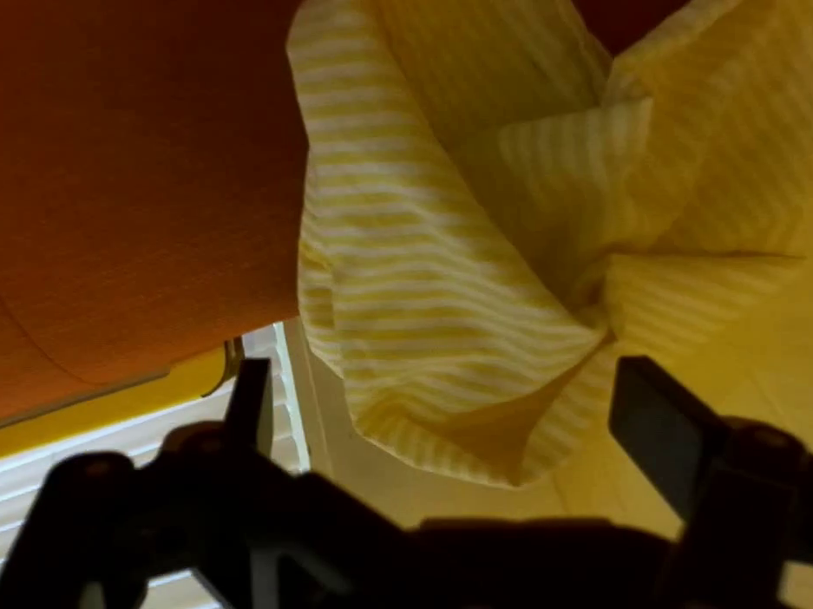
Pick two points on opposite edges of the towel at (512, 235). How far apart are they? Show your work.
Physical size ≈ 19.8 cm
Edge pixels: (300, 235), (785, 235)
Size in pixels = 785 - 300 = 485 px
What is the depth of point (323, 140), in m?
0.227
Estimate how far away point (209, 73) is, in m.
0.295
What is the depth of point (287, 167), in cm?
29.9
